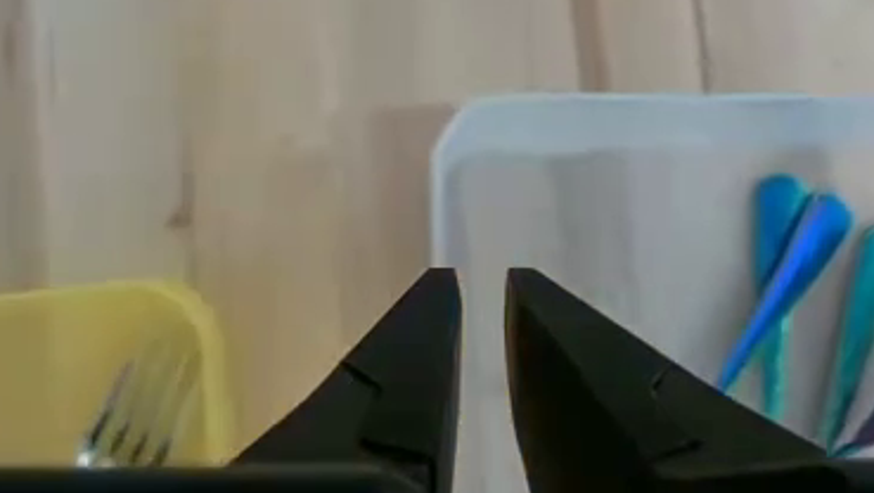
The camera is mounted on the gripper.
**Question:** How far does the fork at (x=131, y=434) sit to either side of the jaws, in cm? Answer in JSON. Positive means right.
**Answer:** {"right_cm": -10.1}

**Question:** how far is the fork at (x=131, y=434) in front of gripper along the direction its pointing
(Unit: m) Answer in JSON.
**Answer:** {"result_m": 0.097}

